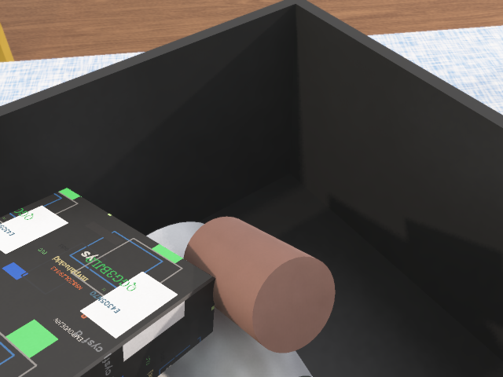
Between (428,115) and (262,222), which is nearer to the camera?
(428,115)

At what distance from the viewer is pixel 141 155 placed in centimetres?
28.4

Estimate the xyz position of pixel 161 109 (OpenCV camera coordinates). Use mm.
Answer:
(-43, -38, 275)

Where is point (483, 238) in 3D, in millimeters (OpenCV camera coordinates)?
(101, 22, 249)

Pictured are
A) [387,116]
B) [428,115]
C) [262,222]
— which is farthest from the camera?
[262,222]

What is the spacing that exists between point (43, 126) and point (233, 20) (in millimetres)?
102

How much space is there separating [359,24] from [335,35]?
1562 millimetres

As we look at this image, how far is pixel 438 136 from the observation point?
0.245m

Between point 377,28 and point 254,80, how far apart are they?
5.038 feet

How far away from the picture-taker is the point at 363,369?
273mm

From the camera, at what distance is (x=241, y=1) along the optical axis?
6.122ft

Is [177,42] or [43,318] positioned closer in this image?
[43,318]

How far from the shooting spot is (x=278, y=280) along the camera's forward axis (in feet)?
0.592

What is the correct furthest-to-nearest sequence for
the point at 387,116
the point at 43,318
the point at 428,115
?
the point at 387,116 → the point at 428,115 → the point at 43,318

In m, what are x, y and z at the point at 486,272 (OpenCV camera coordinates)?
(0.105, 0.038, 0.257)

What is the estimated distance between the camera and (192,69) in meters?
0.272

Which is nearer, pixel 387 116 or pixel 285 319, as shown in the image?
pixel 285 319

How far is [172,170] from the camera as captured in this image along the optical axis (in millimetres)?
303

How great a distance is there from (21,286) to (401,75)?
0.172 metres

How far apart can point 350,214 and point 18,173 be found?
17.9cm

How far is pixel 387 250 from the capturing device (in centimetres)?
31.6

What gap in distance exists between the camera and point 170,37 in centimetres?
171.9

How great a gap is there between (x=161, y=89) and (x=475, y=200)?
0.148 meters
